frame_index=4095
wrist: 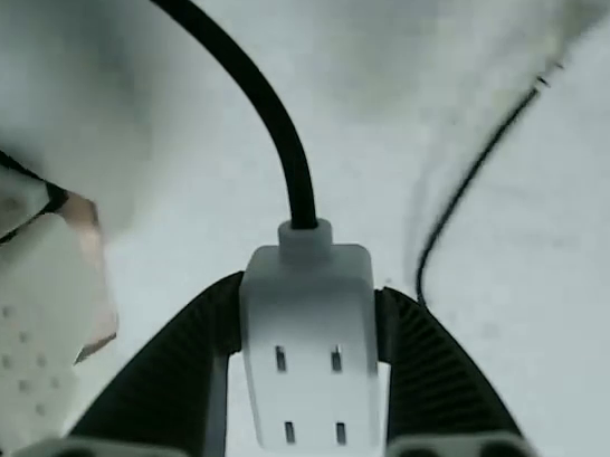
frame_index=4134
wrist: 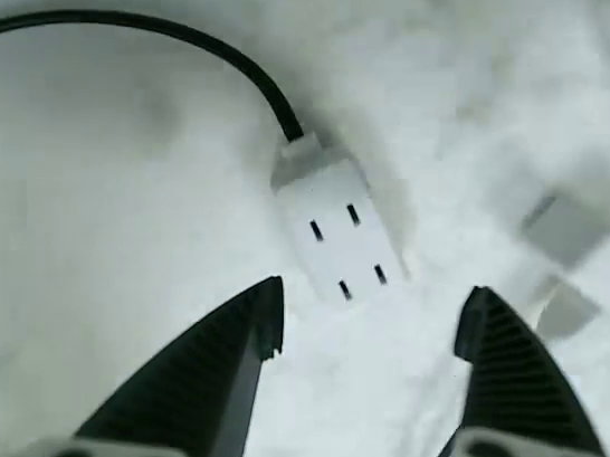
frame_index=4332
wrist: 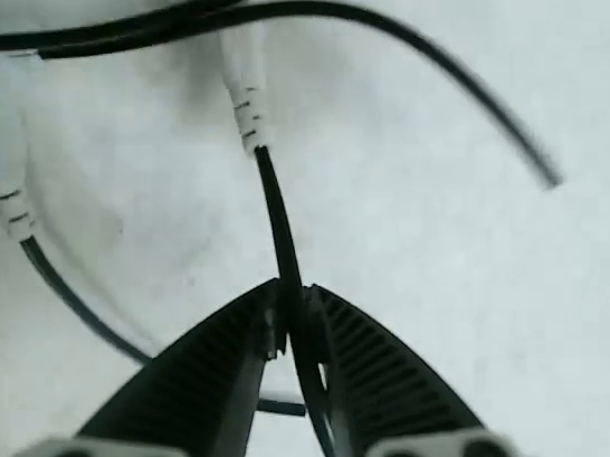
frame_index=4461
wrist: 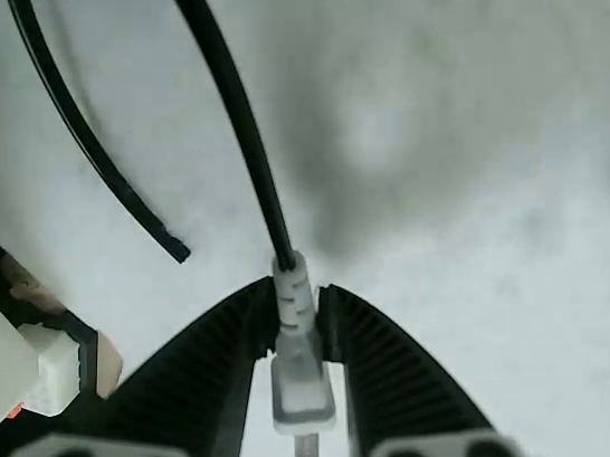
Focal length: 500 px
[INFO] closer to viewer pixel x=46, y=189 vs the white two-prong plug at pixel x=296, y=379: The white two-prong plug at pixel x=296, y=379.
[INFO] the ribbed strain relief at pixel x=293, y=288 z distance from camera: 5 inches.
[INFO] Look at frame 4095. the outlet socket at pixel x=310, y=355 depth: 5 inches.
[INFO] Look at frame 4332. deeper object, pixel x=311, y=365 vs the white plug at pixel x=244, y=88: The white plug at pixel x=244, y=88.
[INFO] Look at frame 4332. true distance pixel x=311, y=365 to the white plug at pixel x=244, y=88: 3 inches.
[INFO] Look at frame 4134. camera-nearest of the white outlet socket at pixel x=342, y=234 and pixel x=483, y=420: Pixel x=483, y=420.
